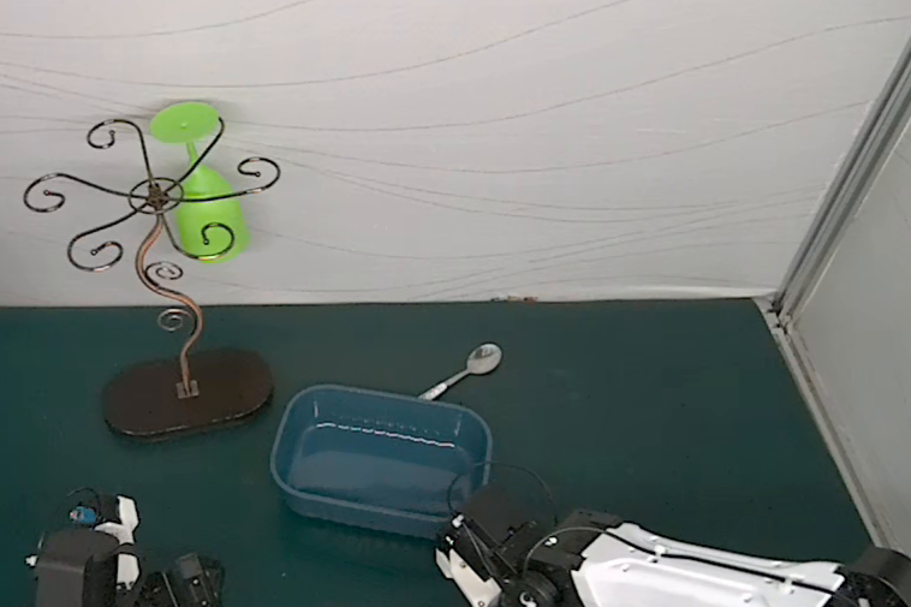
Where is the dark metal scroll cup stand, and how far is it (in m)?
(154, 405), 1.093 m
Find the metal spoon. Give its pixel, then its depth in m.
(484, 357), 1.163 m
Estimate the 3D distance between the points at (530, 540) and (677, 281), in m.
0.661
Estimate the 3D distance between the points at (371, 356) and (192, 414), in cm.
24.6
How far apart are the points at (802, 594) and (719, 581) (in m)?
0.052
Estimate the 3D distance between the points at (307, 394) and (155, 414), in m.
0.200
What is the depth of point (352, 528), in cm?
100.4
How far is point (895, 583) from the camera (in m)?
0.490
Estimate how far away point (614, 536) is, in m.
0.620
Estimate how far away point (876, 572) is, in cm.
50.1
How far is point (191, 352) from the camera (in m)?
1.067
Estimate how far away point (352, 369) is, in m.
1.156
